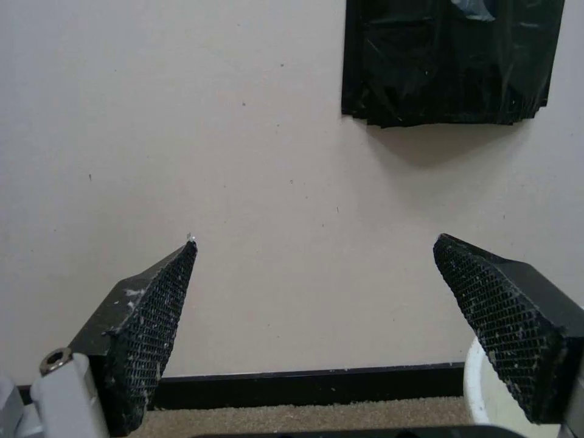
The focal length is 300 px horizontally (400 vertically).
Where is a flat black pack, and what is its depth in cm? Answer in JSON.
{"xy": [451, 61], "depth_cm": 40.3}
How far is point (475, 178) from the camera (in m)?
0.492
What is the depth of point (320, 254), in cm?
52.1
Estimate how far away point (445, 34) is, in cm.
39.1
